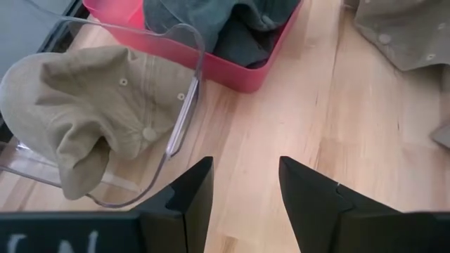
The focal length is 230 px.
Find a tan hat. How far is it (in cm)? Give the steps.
Position in the image: (91, 99)
Opposite edges: (29, 147), (146, 54)
Size in the image = √((146 - 29)² + (147 - 54)²) = 149 px
True size ≈ 13.6 cm
Distance = focal length × true size / size in the image = 230 × 13.6 / 149 = 21.0 cm
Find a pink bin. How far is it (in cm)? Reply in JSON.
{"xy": [121, 13], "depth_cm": 33.2}
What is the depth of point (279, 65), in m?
0.318
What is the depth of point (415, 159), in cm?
26.5
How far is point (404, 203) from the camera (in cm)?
25.0
